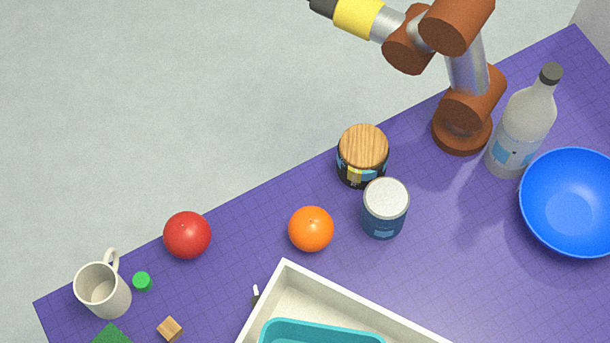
What's the range from the camera to the jar at [361, 156] in meters?

1.3 metres

Distance of the bottle at [523, 125] from camera < 1.6 metres?

yes

Can you tell how far the cylinder at [142, 282] is from the camera in meters?

1.3 metres

How far does the mug at [101, 286] lie from the point of view of this shot in meters?

1.3 metres

For point [357, 118] and point [510, 100], how much farther from the camera is the first in meters?

1.0 metres

